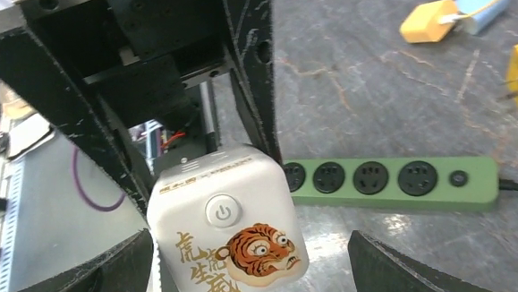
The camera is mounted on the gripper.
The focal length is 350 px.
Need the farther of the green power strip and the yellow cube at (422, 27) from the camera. the yellow cube
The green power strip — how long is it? 19.5 centimetres
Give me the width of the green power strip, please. 5.0 centimetres
